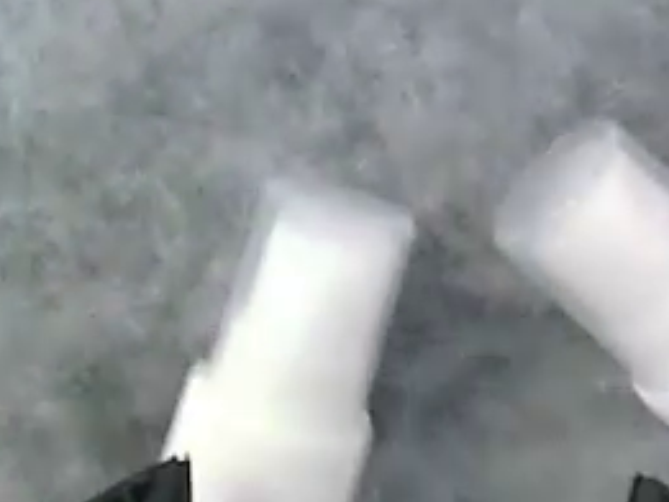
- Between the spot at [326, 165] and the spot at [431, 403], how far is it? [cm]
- 3.2 cm
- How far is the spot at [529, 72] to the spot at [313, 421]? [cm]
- 4.8 cm
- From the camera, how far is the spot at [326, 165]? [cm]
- 14.2 cm
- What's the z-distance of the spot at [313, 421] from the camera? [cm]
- 13.3 cm
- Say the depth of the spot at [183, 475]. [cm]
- 13.0 cm
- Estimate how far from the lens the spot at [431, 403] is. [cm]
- 14.4 cm
